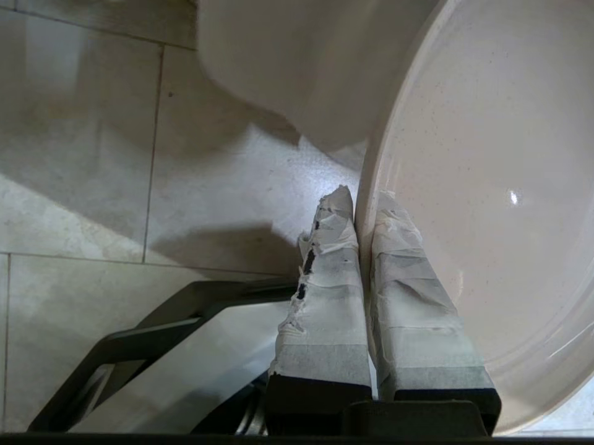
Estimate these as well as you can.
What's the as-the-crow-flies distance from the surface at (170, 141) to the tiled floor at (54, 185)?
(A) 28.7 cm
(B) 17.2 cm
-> (B)
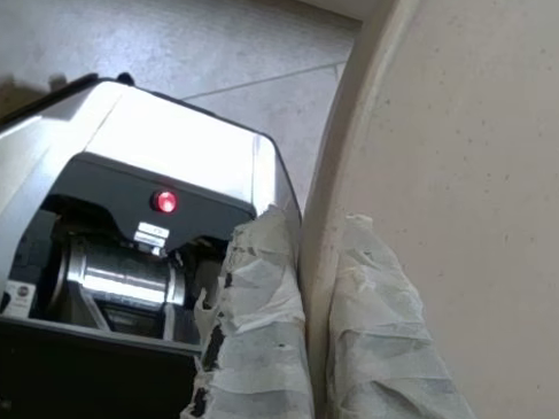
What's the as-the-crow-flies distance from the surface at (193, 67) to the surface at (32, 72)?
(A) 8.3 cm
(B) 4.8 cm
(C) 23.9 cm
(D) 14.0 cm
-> (C)
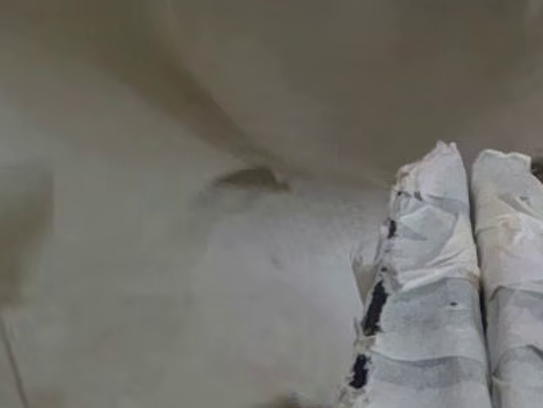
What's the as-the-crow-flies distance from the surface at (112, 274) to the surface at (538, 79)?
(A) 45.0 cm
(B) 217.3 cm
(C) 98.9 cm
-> (A)
